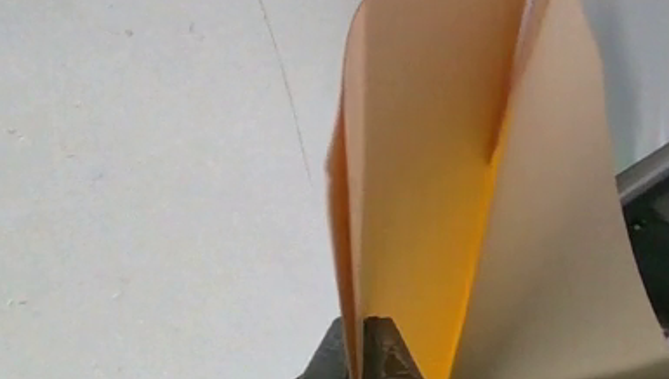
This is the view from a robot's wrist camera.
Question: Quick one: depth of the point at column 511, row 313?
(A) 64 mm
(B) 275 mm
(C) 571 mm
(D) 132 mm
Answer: (D)

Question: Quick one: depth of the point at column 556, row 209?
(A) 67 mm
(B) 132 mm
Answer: (B)

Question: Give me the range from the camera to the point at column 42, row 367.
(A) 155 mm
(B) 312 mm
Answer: (B)

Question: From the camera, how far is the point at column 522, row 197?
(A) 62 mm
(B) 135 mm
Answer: (B)

